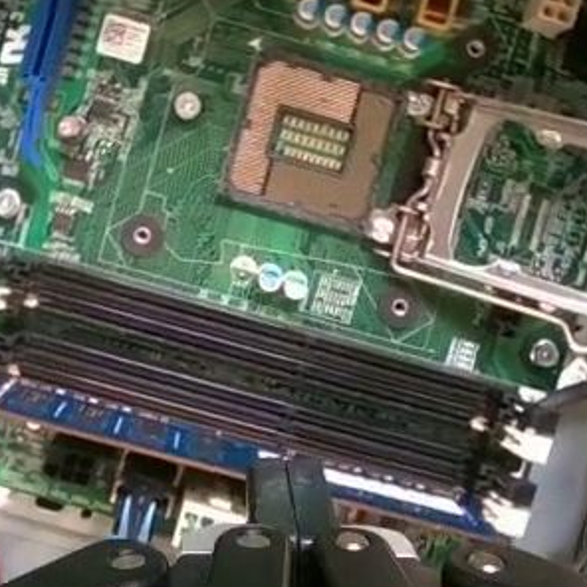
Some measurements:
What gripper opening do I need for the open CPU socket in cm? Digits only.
4
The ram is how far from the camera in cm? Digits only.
19
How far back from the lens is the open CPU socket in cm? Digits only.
22
